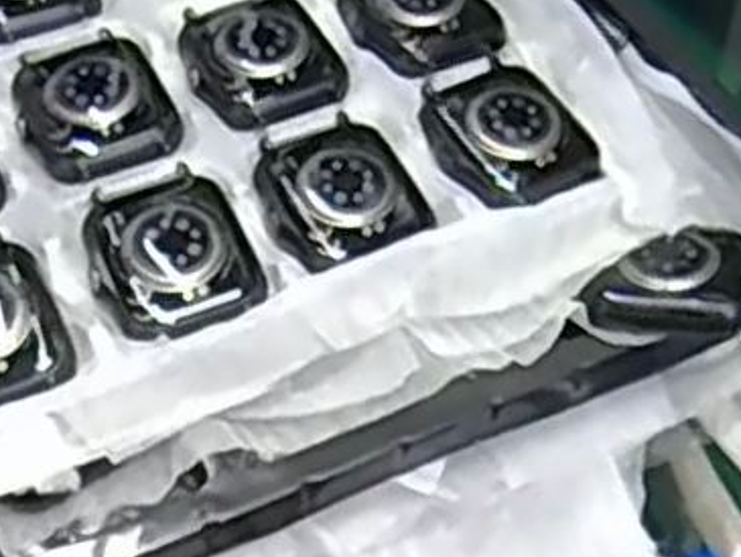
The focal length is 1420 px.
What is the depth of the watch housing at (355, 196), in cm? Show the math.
Endpoints: (266, 220), (403, 168)
Actual size ≈ 3.7 cm
Size in pixels = √((403 - 266)² + (220 - 168)²) = 147 px
Distance from the camera = focal length · actual size / size in pixels = 1420 · 3.7 / 147 = 35.7 cm
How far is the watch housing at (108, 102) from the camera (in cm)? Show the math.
Endpoints: (24, 140), (170, 96)
Actual size ≈ 4.0 cm
Size in pixels = √((170 - 24)² + (140 - 96)²) = 152 px
Distance from the camera = focal length · actual size / size in pixels = 1420 · 4.0 / 152 = 37.4 cm
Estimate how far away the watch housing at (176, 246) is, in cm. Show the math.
Endpoints: (92, 285), (244, 233)
Actual size ≈ 3.9 cm
Size in pixels = √((244 - 92)² + (285 - 233)²) = 161 px
Distance from the camera = focal length · actual size / size in pixels = 1420 · 3.9 / 161 = 34.4 cm
